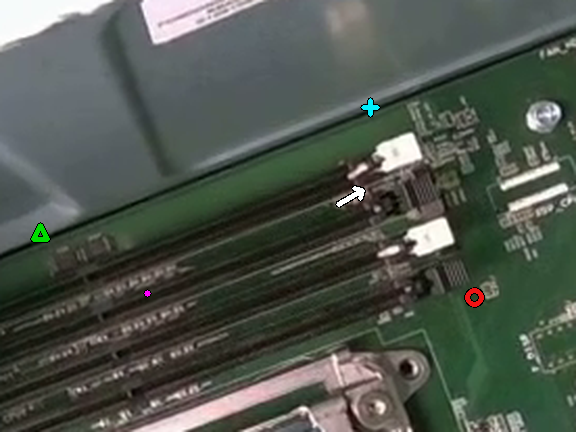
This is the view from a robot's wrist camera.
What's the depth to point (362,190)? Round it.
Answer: approx. 21 cm
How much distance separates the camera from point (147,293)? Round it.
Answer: approx. 20 cm
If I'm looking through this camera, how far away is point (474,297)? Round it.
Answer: approx. 21 cm
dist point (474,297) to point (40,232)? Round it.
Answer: approx. 11 cm
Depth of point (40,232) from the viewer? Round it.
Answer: approx. 20 cm
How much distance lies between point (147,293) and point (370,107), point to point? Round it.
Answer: approx. 7 cm
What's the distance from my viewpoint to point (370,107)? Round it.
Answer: approx. 21 cm
